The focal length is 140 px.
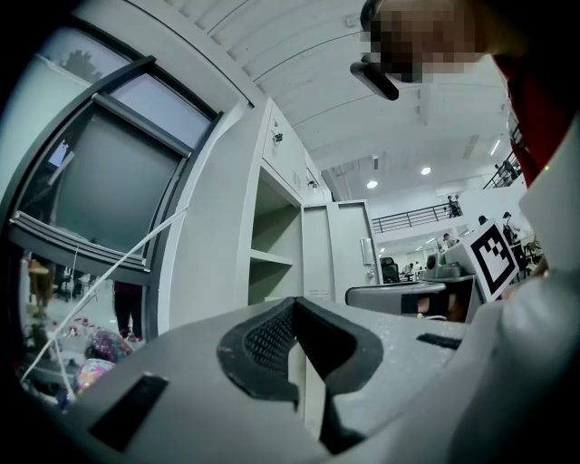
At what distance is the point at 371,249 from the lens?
0.427 meters

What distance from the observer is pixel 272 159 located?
400mm

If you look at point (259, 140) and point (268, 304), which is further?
point (259, 140)

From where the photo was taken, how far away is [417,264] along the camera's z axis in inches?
191.14

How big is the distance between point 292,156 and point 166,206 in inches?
29.97

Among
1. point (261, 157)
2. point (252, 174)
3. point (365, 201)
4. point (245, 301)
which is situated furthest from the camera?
point (365, 201)

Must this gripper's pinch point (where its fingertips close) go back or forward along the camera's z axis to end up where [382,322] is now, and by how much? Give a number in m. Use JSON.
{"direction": "back", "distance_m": 0.052}

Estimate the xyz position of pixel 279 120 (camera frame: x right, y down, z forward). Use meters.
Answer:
(-0.053, -0.498, 0.521)

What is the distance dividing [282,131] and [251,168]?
13.98 inches

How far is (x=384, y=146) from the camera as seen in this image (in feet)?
5.106

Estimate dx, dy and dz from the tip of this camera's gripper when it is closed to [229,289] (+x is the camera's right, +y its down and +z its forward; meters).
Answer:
(-0.115, 0.050, 0.106)

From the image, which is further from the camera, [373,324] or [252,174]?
[252,174]

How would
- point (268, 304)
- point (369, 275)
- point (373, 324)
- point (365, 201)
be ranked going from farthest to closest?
1. point (365, 201)
2. point (369, 275)
3. point (268, 304)
4. point (373, 324)

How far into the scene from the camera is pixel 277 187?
1.401ft

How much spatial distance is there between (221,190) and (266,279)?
0.376 metres

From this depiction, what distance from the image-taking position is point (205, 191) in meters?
0.432

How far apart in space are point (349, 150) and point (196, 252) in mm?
2200

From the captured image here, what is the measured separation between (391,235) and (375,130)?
5842mm

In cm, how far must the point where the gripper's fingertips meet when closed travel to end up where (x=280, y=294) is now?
42.2

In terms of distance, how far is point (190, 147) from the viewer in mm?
865

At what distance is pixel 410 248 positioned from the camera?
5226 mm

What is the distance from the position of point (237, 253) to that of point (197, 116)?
156.7cm

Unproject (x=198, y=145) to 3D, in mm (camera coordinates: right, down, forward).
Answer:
(-722, -662, 837)

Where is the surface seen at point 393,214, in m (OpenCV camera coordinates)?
(4.927, -0.784, 5.650)

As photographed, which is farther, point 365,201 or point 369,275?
point 365,201

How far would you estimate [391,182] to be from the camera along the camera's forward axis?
15.374 ft

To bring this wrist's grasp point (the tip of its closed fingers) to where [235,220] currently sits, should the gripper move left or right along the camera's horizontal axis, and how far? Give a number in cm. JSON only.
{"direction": "left", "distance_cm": 12.2}
